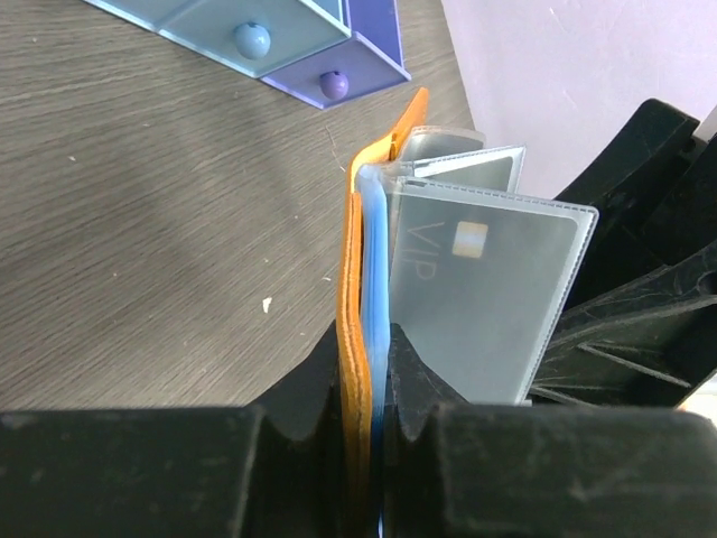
What's the straight distance from the holder near (351, 280) over to the VIP card near (480, 303) in cm? Leave out the unit. 5.4
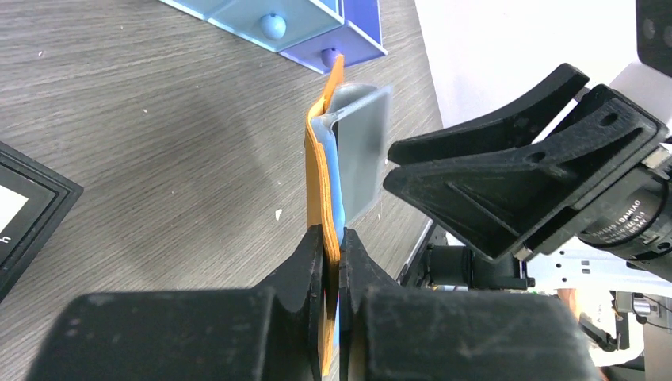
What's the straight distance from the card holder near (319, 175) over to the spot at pixel (196, 27) in cm? Leave out the unit. 18.8
